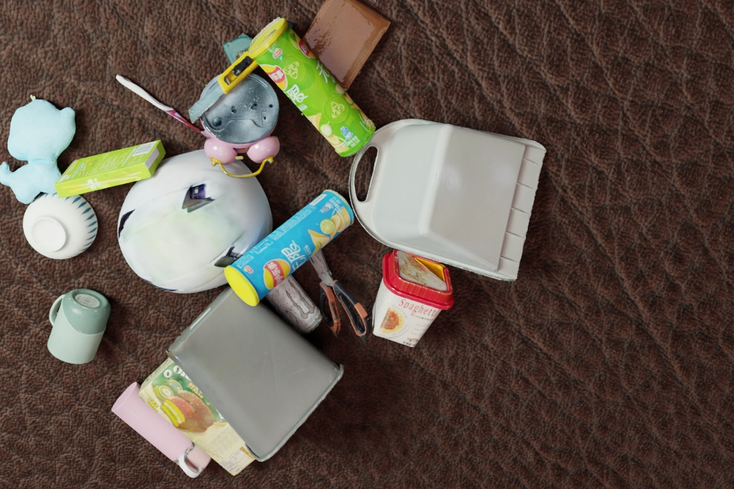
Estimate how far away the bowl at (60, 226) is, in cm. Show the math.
Edge pixels: (22, 226), (97, 226)
True span parallel to the image plane ~ 12.3 cm
Apparent span = 97 - 22 = 75 px
Focal length ~ 630 px
Depth = focal length * true span / apparent span = 630 * 12.3 / 75 = 103.3 cm
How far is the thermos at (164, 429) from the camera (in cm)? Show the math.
Edge pixels: (121, 393), (201, 473)
True span parallel to the image plane ~ 20.3 cm
Apparent span = sqrt((201 - 121)**2 + (473 - 393)**2) = 113 px
Depth = focal length * true span / apparent span = 630 * 20.3 / 113 = 113.2 cm
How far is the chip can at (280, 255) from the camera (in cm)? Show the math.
Edge pixels: (234, 291), (348, 203)
True span parallel to the image plane ~ 22.0 cm
Apparent span = sqrt((348 - 234)**2 + (291 - 203)**2) = 144 px
Depth = focal length * true span / apparent span = 630 * 22.0 / 144 = 96.2 cm
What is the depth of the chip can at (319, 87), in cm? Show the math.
Edge pixels: (261, 30), (362, 148)
True span parallel to the image plane ~ 22.7 cm
Apparent span = sqrt((362 - 261)**2 + (148 - 30)**2) = 155 px
Depth = focal length * true span / apparent span = 630 * 22.7 / 155 = 92.3 cm
